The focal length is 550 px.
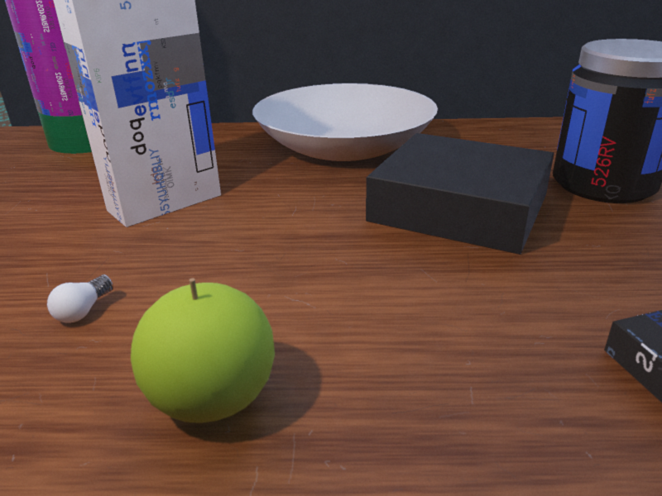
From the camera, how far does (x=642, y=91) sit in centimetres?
40.4

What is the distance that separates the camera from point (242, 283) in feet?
1.200

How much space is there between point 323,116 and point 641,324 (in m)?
0.427

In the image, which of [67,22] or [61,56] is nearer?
[67,22]

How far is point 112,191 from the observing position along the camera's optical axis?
43.2cm

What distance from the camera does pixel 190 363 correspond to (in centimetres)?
23.1

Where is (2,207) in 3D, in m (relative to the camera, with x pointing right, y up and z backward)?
(-0.280, 0.034, -0.473)

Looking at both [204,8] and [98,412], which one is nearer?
[98,412]

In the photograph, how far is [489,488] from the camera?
231mm

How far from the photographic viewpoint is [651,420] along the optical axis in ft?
0.854

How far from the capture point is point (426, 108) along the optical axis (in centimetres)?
57.5

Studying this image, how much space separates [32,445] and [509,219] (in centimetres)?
30.9

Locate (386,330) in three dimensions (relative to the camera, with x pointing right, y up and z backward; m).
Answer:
(0.032, -0.048, -0.321)

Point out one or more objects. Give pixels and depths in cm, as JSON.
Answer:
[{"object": "bowl", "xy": [344, 119], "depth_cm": 63.2}, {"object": "bulb", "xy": [77, 298], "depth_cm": 32.3}, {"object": "box", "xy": [460, 190], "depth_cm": 39.2}, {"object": "jar", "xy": [613, 123], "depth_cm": 42.2}]

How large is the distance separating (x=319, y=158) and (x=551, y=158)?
0.209 m

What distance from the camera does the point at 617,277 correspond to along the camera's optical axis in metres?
0.363

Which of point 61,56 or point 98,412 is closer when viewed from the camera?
point 98,412

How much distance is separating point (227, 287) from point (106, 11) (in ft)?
0.748
